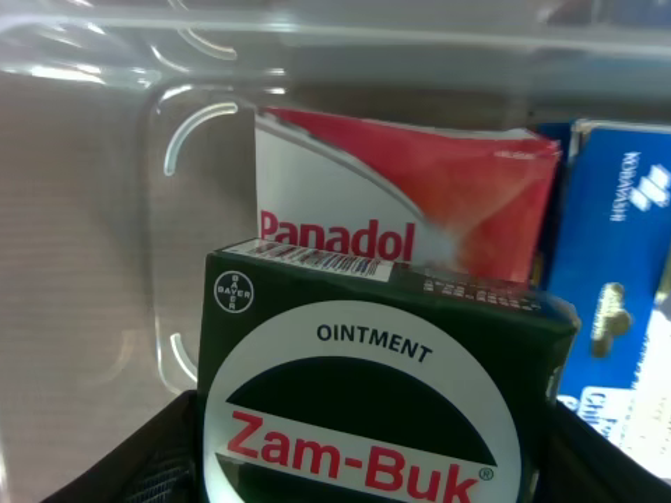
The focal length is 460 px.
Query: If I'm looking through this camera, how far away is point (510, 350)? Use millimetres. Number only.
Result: 68
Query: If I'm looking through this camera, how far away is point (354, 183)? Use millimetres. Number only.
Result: 97
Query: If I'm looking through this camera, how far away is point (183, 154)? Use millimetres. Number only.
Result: 143
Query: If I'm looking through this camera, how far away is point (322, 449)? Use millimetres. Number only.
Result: 76
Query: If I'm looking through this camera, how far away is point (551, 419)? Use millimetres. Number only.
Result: 75
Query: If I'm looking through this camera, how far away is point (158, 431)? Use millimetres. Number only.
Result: 76
